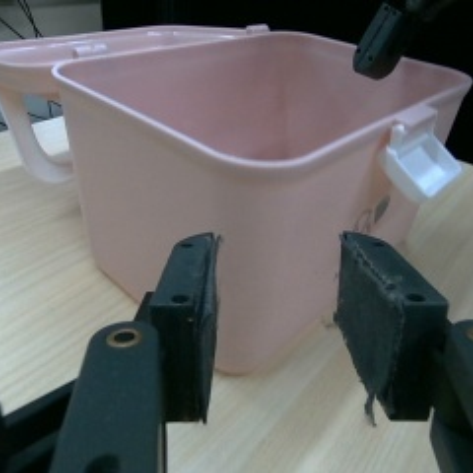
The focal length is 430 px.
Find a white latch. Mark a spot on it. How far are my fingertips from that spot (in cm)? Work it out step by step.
Where the fingertips would meet: at (280, 264), depth ≈ 11.4 cm
White latch: at (422, 168), depth ≈ 20.9 cm
Ahead = object depth - fingertip depth = 20.9 - 11.4 = 9.5 cm
Right of the fingertips ≈ 7.8 cm
Down from the fingertips ≈ -4.1 cm
Total distance = √(ahead² + right² + down²) = √(9.5² + 7.8² + (-4.1)²) = 13.0 cm
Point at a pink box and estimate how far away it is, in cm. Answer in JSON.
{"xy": [231, 133], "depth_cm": 35.2}
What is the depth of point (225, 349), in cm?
21.5
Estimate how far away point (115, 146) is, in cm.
19.9
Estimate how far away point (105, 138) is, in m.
0.202
